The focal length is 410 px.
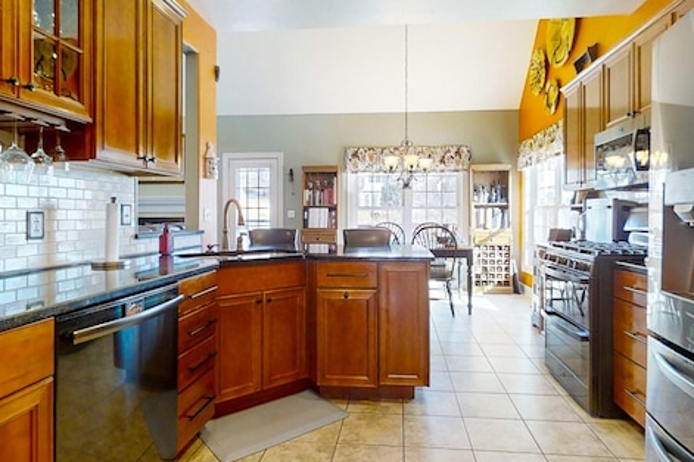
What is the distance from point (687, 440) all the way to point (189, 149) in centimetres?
320

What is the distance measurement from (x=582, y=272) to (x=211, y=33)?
3208 millimetres

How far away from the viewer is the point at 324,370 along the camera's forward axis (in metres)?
2.53

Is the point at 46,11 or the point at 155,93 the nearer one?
the point at 46,11

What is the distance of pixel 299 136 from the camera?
648 centimetres

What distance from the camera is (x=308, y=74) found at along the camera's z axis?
5859mm

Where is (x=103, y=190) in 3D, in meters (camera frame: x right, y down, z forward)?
(-1.34, -0.23, 2.31)

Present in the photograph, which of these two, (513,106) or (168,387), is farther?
(513,106)

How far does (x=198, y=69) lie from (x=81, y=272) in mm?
1911

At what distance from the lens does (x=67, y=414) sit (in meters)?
1.26

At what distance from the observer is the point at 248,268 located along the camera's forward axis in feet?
7.72

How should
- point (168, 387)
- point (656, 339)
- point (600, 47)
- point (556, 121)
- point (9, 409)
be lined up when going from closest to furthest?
1. point (9, 409)
2. point (656, 339)
3. point (168, 387)
4. point (600, 47)
5. point (556, 121)

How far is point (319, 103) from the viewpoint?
628 centimetres

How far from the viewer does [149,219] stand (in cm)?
486

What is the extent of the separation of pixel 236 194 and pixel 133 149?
4.64 meters

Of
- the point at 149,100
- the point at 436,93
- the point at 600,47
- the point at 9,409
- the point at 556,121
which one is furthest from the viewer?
the point at 436,93

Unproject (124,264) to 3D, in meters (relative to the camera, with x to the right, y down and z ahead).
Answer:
(-1.12, 0.16, 2.12)

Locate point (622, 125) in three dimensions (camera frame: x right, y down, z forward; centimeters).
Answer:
(178, -68, 256)

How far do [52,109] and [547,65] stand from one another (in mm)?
4969

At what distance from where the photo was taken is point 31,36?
4.71ft

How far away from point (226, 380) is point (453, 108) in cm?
525

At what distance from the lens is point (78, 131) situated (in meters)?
1.83

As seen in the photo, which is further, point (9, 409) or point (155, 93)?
point (155, 93)
